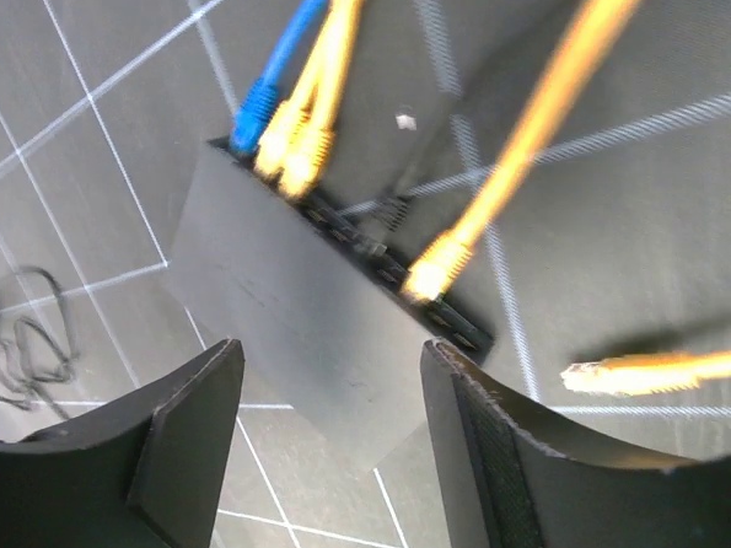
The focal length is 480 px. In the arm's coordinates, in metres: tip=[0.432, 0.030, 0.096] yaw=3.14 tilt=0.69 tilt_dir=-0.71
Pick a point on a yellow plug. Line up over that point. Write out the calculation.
Yellow plug: pixel (637, 374)
Where the gripper would land: (415, 277)
Error right in the image ~ 0.086 m
Error up in the image ~ -0.019 m
Image right, in the arm's axes = (cos(yaw), sin(yaw)) = (cos(3.14), sin(3.14)) = (-1.000, 0.002)
Image up, in the arm's axes = (-sin(yaw), cos(yaw)) = (-0.002, -1.000)
Move = error right * image right + error up * image up = 0.086 * (-1.000, 0.002) + (-0.019) * (-0.002, -1.000) = (-0.086, 0.019) m
New position = tip + move = (0.432, 0.030) + (-0.086, 0.019) = (0.346, 0.049) m
Distance to move = sqrt((-0.086)**2 + 0.019**2) = 0.088 m
Lined up already (within 0.02 m)? 0.088 >= 0.02, so no
